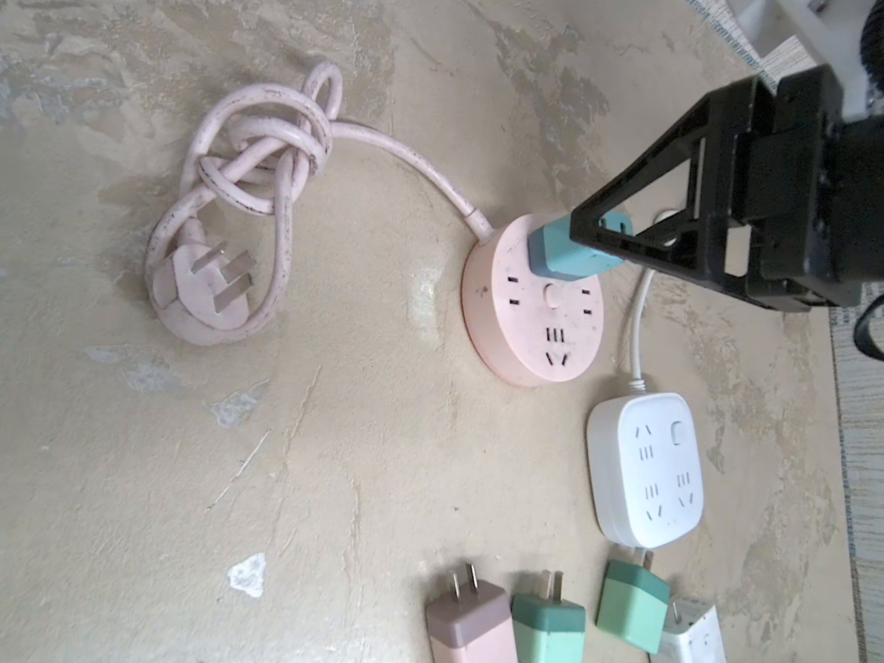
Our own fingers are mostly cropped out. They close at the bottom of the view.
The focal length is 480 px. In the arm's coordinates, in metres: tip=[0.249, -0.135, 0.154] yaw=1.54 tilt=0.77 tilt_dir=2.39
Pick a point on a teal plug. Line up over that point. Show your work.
Teal plug: at (550, 620)
Going straight down, the gripper lands at: (245, 525)
Error right in the picture ≈ 0.161 m
Error up in the picture ≈ -0.064 m
Picture right, in the arm's axes = (cos(yaw), sin(yaw)) = (cos(1.54), sin(1.54)) = (0.031, 1.000)
Picture up, in the arm's axes = (-sin(yaw), cos(yaw)) = (-1.000, 0.031)
Move = error right · picture right + error up · picture up = 0.161 · (0.031, 1.000) + (-0.064) · (-1.000, 0.031) = (0.069, 0.159) m
New position = tip + move = (0.249, -0.135) + (0.069, 0.159) = (0.318, 0.024) m
Distance to move = √(0.069² + 0.159²) = 0.173 m
Lined up to begin with (within 0.02 m)? 0.173 ≥ 0.02, so no
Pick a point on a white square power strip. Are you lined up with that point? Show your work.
White square power strip: at (640, 430)
Going straight down, the gripper lands at: (245, 525)
Error right in the picture ≈ 0.257 m
Error up in the picture ≈ 0.036 m
Picture right, in the arm's axes = (cos(yaw), sin(yaw)) = (cos(1.54), sin(1.54)) = (0.031, 1.000)
Picture up, in the arm's axes = (-sin(yaw), cos(yaw)) = (-1.000, 0.031)
Move = error right · picture right + error up · picture up = 0.257 · (0.031, 1.000) + 0.036 · (-1.000, 0.031) = (-0.028, 0.258) m
New position = tip + move = (0.249, -0.135) + (-0.028, 0.258) = (0.221, 0.123) m
Distance to move = √((-0.028)² + 0.258²) = 0.260 m
Lined up (within 0.02 m)? 0.260 ≥ 0.02, so no
